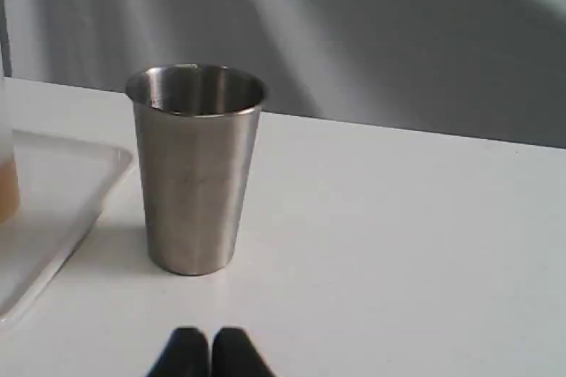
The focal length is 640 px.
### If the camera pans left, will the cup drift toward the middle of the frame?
yes

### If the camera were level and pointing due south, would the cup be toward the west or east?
east

